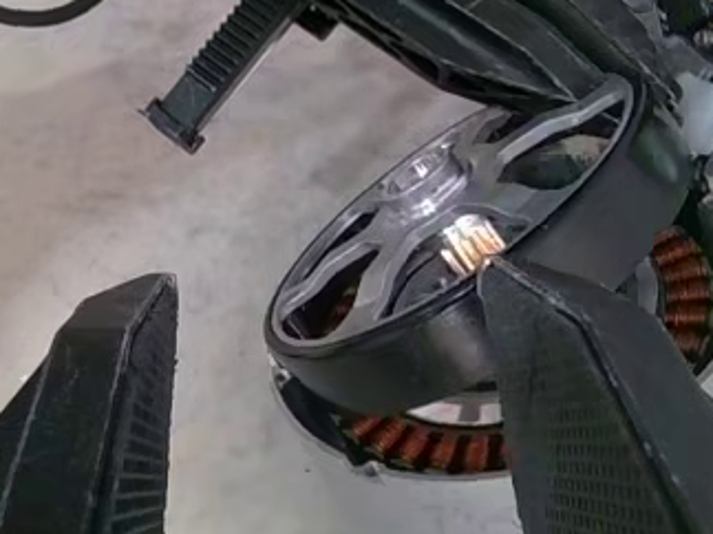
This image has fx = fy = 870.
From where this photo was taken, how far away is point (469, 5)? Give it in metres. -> 0.16 metres
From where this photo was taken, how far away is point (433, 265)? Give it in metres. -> 0.15 metres
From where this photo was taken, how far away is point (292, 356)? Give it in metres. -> 0.15 metres
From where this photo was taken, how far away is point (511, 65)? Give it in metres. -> 0.16 metres
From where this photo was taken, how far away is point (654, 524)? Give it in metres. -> 0.06 metres
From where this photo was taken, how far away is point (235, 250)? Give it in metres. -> 0.25 metres
